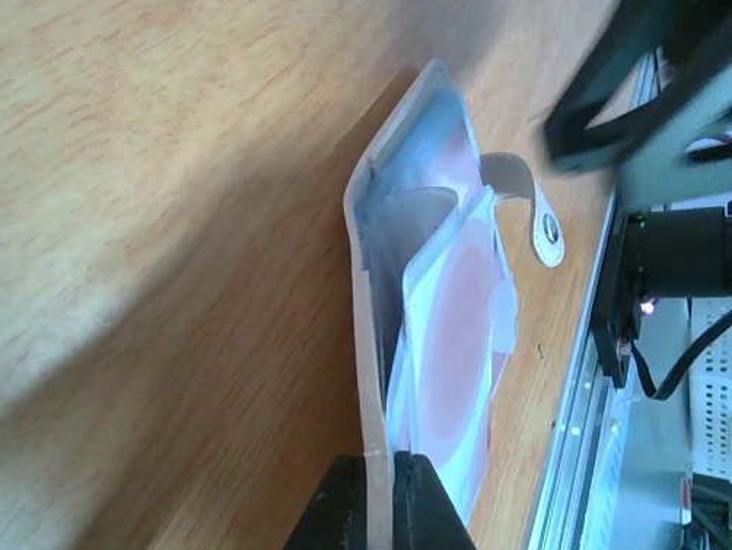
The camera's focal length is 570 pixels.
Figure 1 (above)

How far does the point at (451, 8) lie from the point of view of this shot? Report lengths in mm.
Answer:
194 millimetres
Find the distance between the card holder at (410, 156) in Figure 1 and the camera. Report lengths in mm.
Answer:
153 millimetres
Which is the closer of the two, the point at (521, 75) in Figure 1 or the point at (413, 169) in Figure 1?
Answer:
the point at (413, 169) in Figure 1
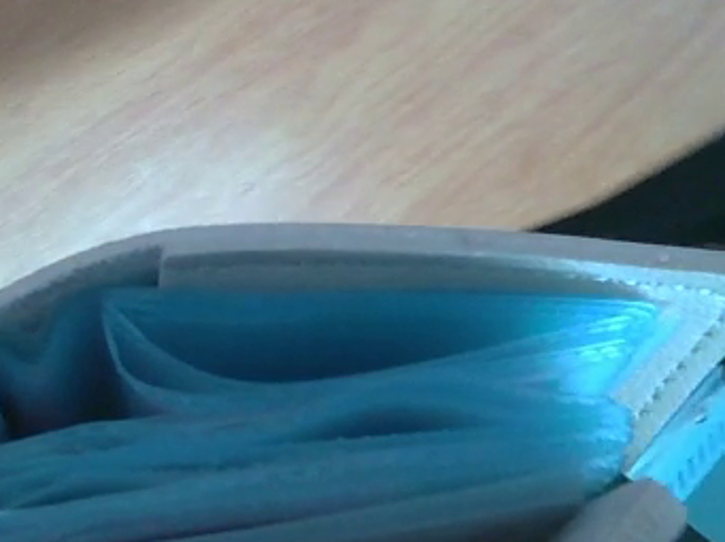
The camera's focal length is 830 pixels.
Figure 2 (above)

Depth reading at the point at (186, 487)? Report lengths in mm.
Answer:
68 millimetres
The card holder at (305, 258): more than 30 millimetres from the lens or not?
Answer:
yes
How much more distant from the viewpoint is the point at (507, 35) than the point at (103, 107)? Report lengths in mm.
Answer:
102 millimetres
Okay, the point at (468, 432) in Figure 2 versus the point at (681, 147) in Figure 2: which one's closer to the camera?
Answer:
the point at (468, 432) in Figure 2
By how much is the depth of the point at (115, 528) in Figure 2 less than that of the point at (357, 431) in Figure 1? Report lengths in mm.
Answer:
76 millimetres
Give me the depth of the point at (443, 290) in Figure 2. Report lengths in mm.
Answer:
79 millimetres
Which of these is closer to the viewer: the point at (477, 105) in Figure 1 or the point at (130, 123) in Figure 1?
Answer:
the point at (130, 123) in Figure 1
